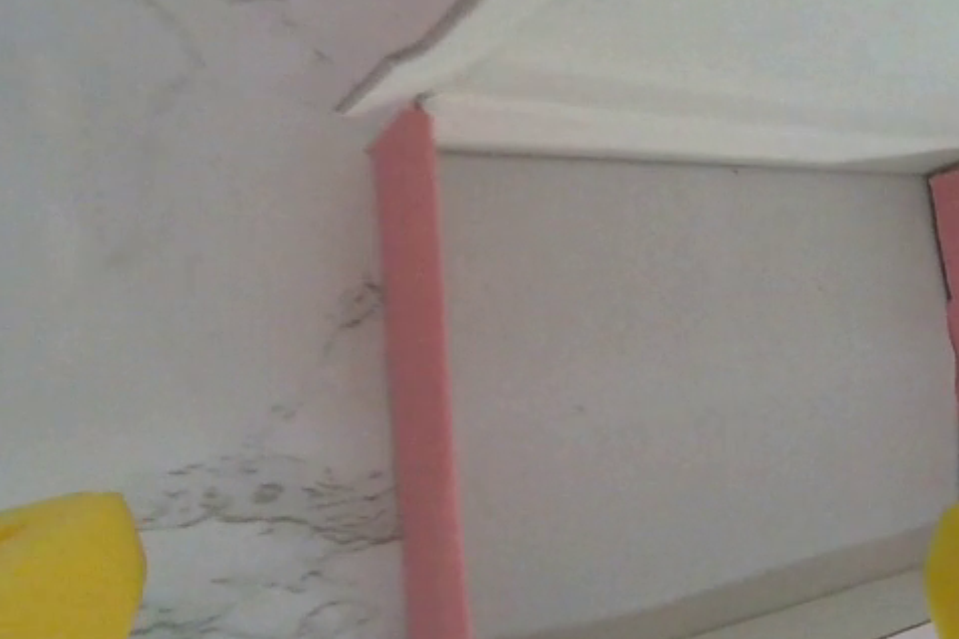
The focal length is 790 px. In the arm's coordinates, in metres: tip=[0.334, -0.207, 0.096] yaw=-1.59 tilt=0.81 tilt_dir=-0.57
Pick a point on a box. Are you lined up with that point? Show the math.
Box: at (692, 414)
Going straight down, the gripper lands at: (347, 483)
Offset right in the picture ≈ 0.094 m
Offset up in the picture ≈ 0.016 m
Picture right, in the arm's axes = (cos(yaw), sin(yaw)) = (cos(-1.59), sin(-1.59)) = (-0.019, -1.000)
Picture up, in the arm's axes = (-sin(yaw), cos(yaw)) = (1.000, -0.019)
Move = offset right × picture right + offset up × picture up = 0.094 × (-0.019, -1.000) + 0.016 × (1.000, -0.019) = (0.014, -0.094) m
Target = tip + move = (0.334, -0.207) + (0.014, -0.094) = (0.348, -0.301) m
Distance to move = √(0.014² + (-0.094)²) = 0.095 m
Lined up (within 0.02 m)? 0.095 ≥ 0.02, so no
